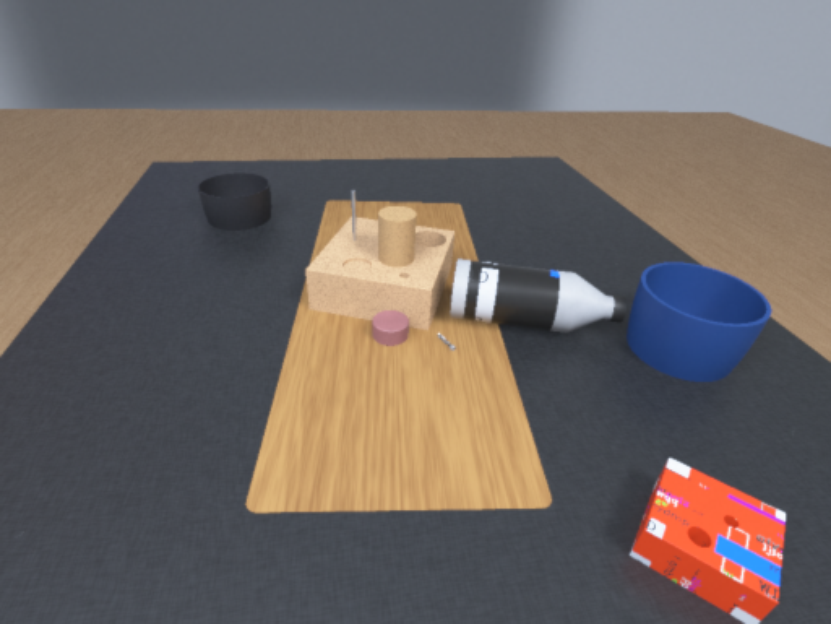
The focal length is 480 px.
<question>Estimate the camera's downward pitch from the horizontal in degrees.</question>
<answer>35°</answer>
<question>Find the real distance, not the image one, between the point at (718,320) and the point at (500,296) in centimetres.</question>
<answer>26 cm</answer>
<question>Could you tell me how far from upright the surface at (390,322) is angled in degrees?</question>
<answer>88°</answer>
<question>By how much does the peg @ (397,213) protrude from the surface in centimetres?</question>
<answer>6 cm</answer>
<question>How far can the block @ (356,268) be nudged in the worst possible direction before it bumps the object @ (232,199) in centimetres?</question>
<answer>16 cm</answer>
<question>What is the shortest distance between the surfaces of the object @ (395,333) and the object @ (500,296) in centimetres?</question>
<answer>5 cm</answer>
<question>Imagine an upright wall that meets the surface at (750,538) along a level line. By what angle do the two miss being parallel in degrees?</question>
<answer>90°</answer>
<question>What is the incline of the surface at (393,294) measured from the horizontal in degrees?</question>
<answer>90°</answer>
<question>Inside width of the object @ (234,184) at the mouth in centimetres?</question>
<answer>10 cm</answer>
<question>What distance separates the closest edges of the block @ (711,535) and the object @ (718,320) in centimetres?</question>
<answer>15 cm</answer>
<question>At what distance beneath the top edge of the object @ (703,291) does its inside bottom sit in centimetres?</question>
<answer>7 cm</answer>
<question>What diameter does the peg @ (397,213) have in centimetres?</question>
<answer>4 cm</answer>
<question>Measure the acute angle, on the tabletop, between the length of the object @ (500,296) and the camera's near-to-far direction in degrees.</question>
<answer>82°</answer>
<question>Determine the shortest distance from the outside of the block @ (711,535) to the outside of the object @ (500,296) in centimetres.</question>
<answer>18 cm</answer>
